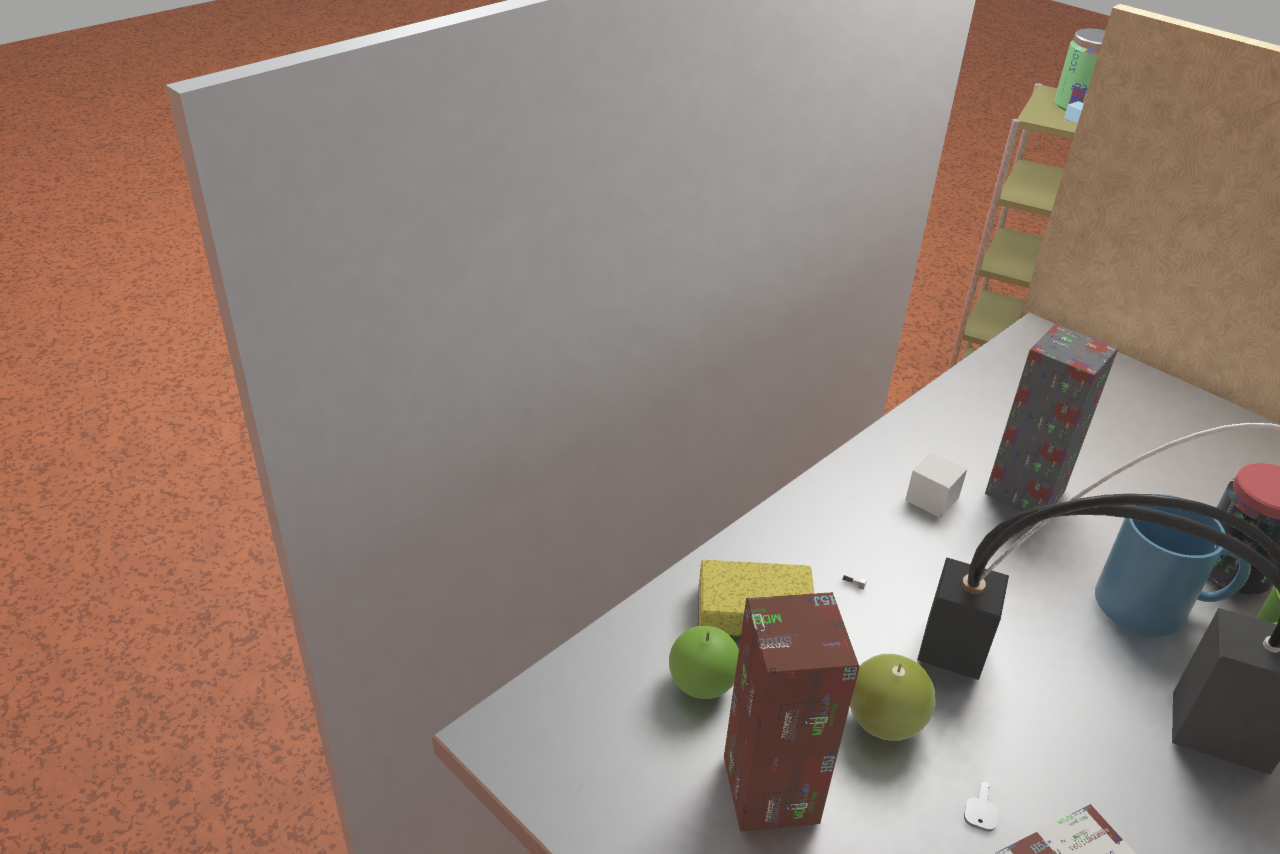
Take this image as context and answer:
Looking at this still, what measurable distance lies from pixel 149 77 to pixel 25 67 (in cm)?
47.8

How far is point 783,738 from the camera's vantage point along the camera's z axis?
80.8cm

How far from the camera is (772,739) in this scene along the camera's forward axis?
2.648ft

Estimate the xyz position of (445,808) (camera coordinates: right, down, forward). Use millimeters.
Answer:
(-252, 494, 1407)

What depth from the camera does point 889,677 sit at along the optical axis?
0.926 m

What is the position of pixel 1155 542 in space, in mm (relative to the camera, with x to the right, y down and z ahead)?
(522, 117, 1099)

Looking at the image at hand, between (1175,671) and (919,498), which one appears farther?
(919,498)

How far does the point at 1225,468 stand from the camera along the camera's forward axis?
127.4 centimetres

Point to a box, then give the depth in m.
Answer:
(1049, 418), 1.123 m

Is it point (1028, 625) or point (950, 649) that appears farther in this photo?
point (1028, 625)

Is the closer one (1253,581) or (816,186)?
(1253,581)

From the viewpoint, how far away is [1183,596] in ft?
3.379

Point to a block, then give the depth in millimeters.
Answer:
(935,484), 1169 millimeters

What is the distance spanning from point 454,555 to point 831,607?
19.70 inches

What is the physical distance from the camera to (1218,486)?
1248mm

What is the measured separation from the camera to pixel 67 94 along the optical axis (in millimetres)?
3852

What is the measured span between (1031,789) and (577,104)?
2.365 feet

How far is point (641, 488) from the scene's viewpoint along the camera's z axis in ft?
4.549

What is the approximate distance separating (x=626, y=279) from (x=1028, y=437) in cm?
45.8
